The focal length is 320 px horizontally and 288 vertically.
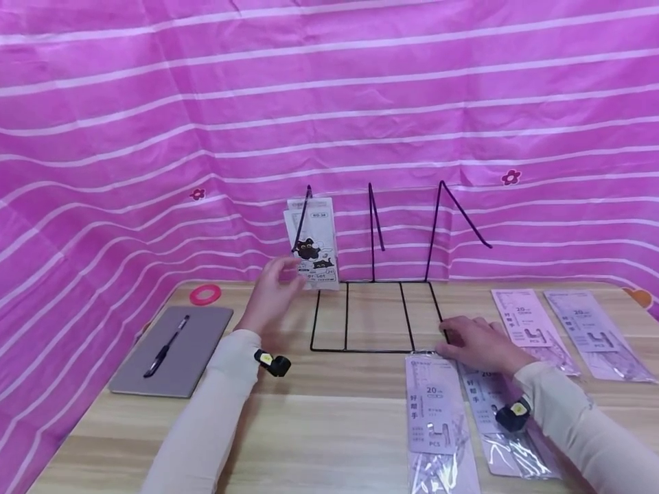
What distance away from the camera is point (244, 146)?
55.4 cm

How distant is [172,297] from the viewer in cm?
73.1

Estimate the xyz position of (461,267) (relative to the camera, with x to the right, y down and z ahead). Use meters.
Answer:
(0.286, 0.049, 0.697)

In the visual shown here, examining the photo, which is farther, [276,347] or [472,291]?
[472,291]

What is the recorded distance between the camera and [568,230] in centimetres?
62.0

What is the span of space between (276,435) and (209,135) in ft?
1.75

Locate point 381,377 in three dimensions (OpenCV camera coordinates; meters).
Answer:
(0.086, 0.243, 0.537)

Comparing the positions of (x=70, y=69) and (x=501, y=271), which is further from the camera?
(x=501, y=271)

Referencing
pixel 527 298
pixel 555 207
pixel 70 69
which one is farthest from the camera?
pixel 527 298

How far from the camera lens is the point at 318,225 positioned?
0.56 meters

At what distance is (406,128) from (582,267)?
51.3 cm

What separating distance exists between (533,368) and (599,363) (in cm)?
20.7

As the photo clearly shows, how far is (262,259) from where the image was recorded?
73.2cm

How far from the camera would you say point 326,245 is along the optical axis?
0.59m

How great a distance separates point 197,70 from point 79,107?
0.559 feet

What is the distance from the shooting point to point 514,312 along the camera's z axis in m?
0.64

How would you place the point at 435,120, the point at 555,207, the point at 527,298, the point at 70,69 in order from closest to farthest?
1. the point at 70,69
2. the point at 435,120
3. the point at 555,207
4. the point at 527,298

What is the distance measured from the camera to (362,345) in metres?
0.60

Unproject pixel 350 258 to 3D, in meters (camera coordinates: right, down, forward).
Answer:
(0.047, 0.029, 0.718)

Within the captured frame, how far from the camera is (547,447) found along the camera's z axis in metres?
0.42

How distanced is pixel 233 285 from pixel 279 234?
0.21 meters

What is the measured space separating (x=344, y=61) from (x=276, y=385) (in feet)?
1.92

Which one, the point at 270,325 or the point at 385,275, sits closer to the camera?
the point at 270,325
